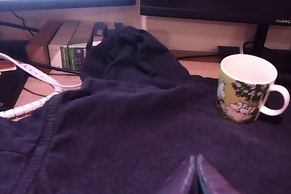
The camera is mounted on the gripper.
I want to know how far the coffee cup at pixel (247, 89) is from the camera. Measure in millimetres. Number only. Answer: 389
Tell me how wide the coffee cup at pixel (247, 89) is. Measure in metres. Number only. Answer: 0.095
